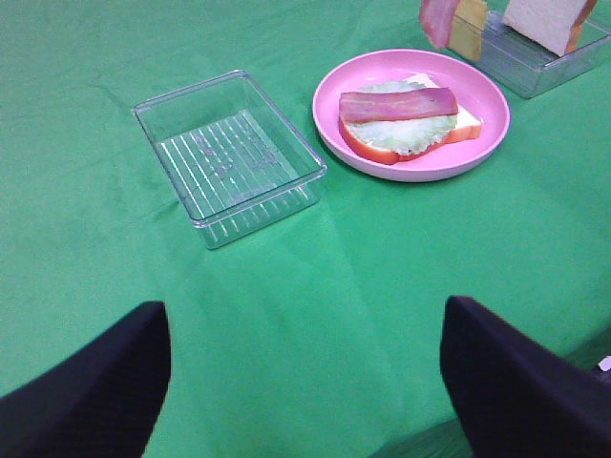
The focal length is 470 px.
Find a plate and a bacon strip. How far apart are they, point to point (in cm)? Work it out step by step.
Plate: at (478, 94), depth: about 54.4 cm
Bacon strip: at (359, 107), depth: about 51.3 cm
Gap across the image: about 14.2 cm
Depth gap = 54.4 - 51.3 = 3.1 cm
Total distance = sqrt(gap across the image^2 + depth gap^2) = sqrt(14.2^2 + 3.1^2) = 14.5 cm
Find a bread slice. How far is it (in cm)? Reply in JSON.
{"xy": [552, 23], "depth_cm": 60.3}
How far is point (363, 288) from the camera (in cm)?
40.5
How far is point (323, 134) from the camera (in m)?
0.49
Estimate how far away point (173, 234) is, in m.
0.45
